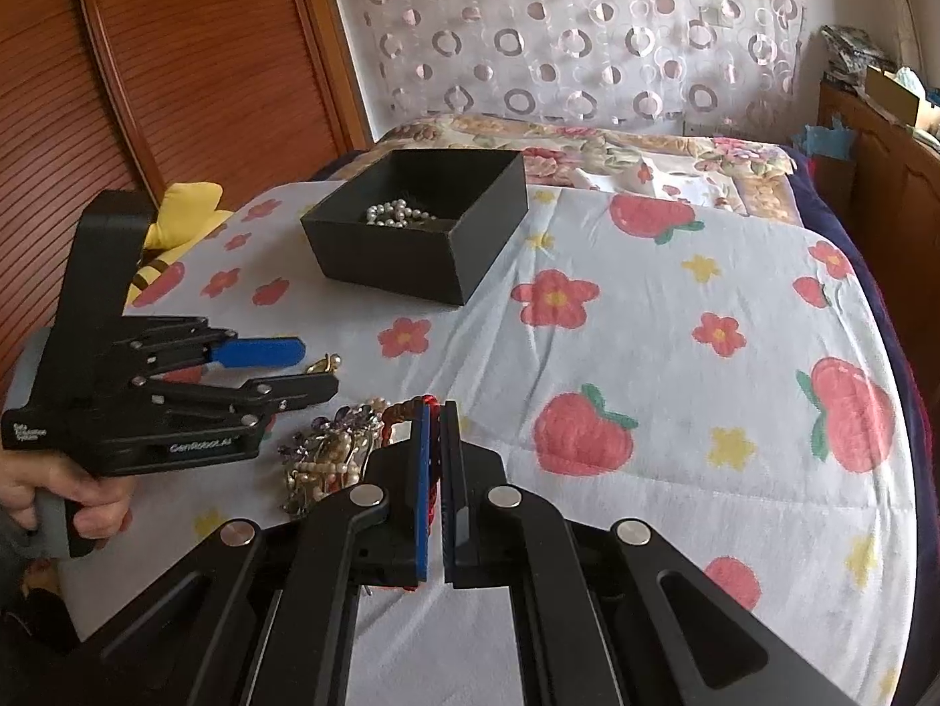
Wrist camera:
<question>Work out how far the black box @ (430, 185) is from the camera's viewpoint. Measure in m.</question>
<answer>approximately 0.349 m</answer>
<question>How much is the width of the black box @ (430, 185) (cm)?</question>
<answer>approximately 15.6 cm</answer>
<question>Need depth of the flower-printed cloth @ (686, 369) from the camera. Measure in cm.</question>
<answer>approximately 18.9 cm</answer>
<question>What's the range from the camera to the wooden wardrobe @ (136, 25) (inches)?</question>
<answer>approximately 22.5 in</answer>
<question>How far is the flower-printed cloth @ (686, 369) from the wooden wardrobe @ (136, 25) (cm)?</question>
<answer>approximately 112.1 cm</answer>
